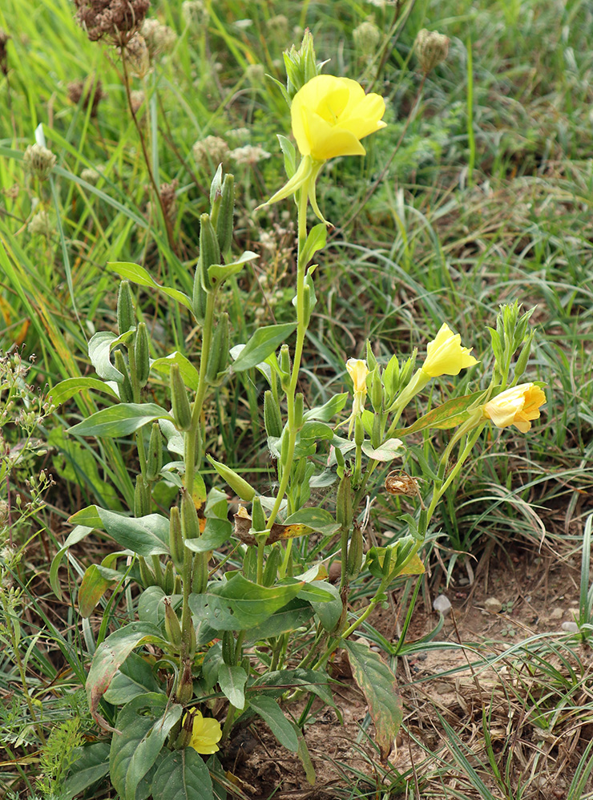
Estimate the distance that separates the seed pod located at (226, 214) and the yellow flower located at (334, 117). 59 mm.
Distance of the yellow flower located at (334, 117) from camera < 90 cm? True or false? True.
